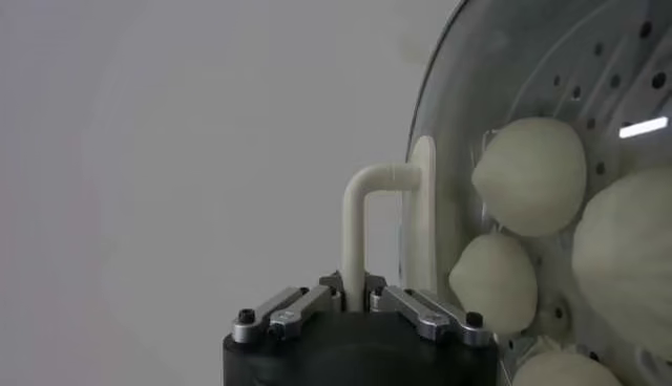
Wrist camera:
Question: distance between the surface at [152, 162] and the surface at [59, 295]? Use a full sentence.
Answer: From the surface at [152, 162] to the surface at [59, 295] it is 22.7 cm.

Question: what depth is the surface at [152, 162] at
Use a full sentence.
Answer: The surface at [152, 162] has a depth from the camera of 51.5 cm.

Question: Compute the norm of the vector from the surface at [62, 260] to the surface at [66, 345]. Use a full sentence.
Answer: The segment joining the surface at [62, 260] and the surface at [66, 345] has a length of 11.8 cm.

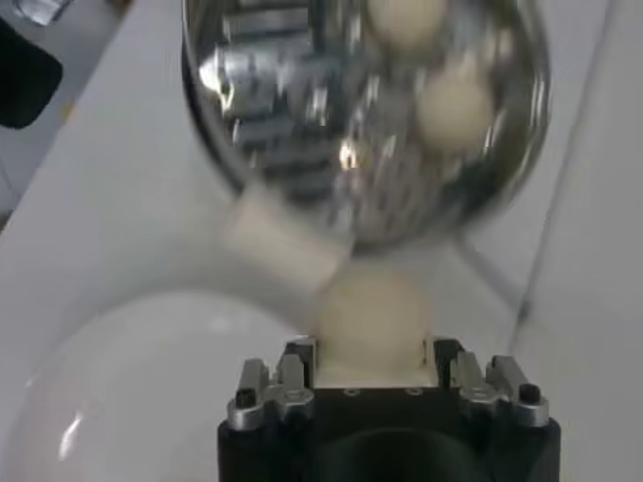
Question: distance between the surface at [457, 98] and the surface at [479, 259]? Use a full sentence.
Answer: From the surface at [457, 98] to the surface at [479, 259] it is 26.1 cm.

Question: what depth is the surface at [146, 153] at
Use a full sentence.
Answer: The surface at [146, 153] has a depth from the camera of 47.3 cm.

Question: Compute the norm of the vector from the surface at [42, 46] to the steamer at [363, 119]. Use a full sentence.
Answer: The segment joining the surface at [42, 46] and the steamer at [363, 119] has a length of 84.8 cm.

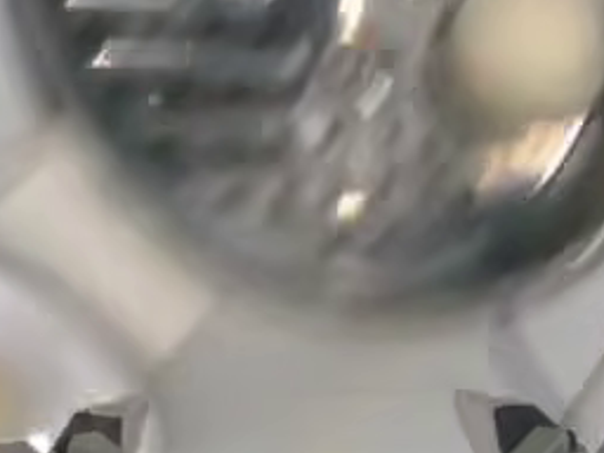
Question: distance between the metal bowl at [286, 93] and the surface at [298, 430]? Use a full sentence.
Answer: From the metal bowl at [286, 93] to the surface at [298, 430] it is 24.8 cm.

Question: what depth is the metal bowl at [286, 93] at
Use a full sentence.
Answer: The metal bowl at [286, 93] has a depth from the camera of 33.4 cm.

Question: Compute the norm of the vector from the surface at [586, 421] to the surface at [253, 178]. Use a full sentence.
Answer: The segment joining the surface at [586, 421] and the surface at [253, 178] has a length of 35.9 cm.

